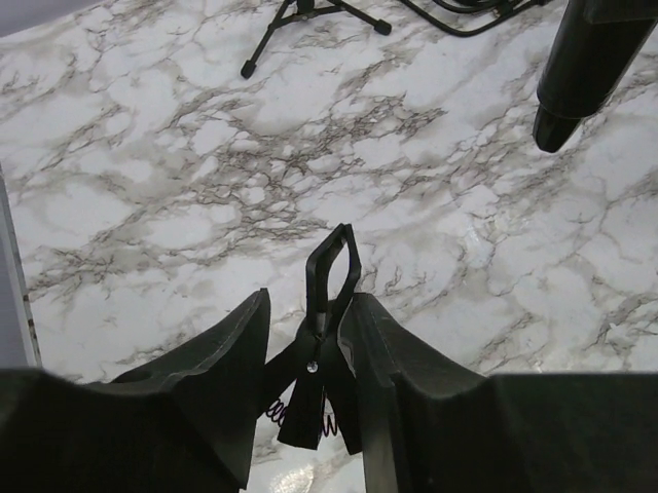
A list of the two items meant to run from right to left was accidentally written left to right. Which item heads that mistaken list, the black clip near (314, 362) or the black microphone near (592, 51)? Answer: the black clip
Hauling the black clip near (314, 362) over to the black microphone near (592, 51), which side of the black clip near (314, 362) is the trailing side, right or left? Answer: left
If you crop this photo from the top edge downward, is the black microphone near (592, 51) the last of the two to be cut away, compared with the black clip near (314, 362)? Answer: no
